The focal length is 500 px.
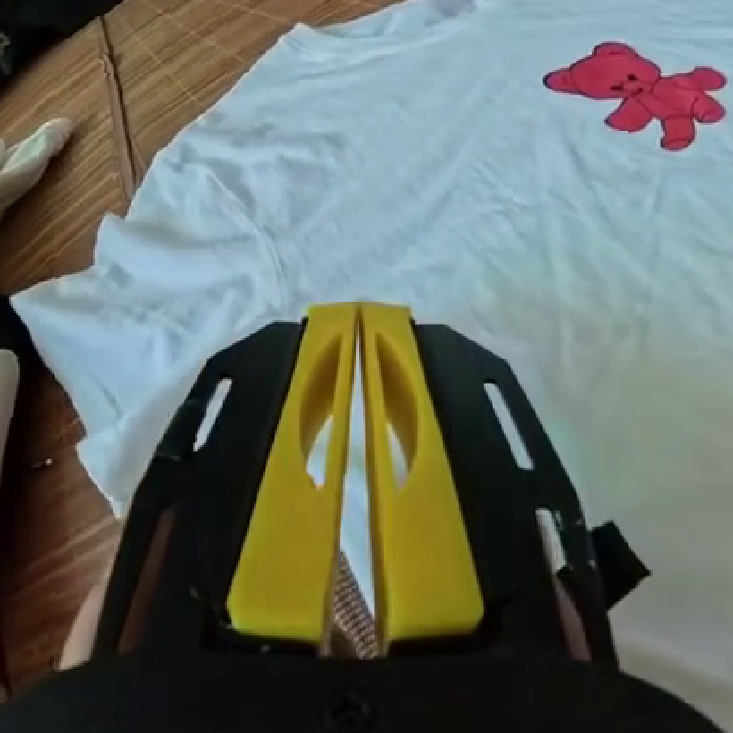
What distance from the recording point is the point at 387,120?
1.091 ft

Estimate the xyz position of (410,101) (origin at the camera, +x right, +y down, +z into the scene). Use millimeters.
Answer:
(34, -194, 338)

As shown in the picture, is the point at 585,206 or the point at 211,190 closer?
the point at 585,206

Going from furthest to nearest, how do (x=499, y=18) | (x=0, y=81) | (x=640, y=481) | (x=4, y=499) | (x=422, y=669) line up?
(x=0, y=81) → (x=499, y=18) → (x=4, y=499) → (x=640, y=481) → (x=422, y=669)

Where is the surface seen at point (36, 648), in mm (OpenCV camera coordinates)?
(-182, 164, 224)

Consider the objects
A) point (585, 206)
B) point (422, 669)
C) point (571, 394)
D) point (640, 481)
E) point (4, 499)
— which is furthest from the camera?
point (4, 499)

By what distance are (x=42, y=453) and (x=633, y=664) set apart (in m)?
0.343

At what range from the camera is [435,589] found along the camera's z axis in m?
0.067

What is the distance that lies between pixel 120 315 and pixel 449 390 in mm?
272

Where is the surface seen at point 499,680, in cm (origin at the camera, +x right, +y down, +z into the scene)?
(1.6, 3.7, 5.3)

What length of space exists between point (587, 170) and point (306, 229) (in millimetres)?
170

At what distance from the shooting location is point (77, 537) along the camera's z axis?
253 millimetres

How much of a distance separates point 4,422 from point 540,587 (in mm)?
339

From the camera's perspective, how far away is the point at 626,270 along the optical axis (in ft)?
0.724

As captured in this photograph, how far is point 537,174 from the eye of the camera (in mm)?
267

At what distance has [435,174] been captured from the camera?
292 mm

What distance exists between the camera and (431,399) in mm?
94

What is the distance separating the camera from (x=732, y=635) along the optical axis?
13.3cm

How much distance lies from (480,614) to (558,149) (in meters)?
0.281

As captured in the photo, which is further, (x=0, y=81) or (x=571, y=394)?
(x=0, y=81)

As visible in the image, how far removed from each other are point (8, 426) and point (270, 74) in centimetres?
36.6

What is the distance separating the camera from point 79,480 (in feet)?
0.892

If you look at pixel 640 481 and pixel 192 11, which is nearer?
pixel 640 481
